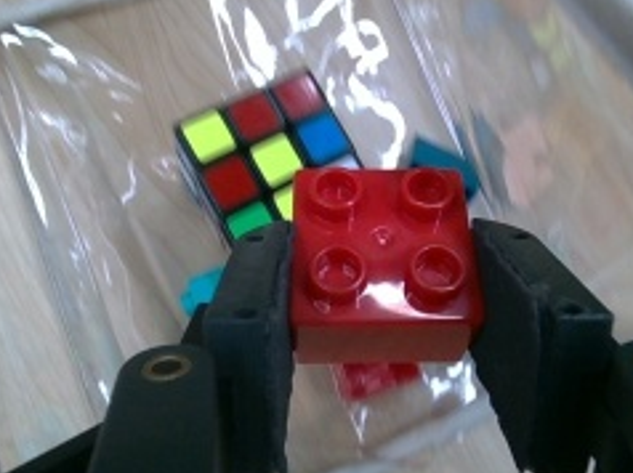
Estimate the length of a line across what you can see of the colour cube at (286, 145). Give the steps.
Real span ~ 5.6 cm
Endpoints: (198, 190), (336, 121)
Span in the image = sqrt((336 - 198)**2 + (190 - 121)**2) = 154 px
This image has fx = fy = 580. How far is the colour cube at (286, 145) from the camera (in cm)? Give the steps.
Distance = focal length * real span / span in the image = 580 * 5.6 / 154 = 21.1 cm
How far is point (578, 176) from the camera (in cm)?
29.3
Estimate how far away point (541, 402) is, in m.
0.070
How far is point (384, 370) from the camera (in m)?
0.230
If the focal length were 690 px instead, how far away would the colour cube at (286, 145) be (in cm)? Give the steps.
Distance = focal length * real span / span in the image = 690 * 5.6 / 154 = 25.1 cm
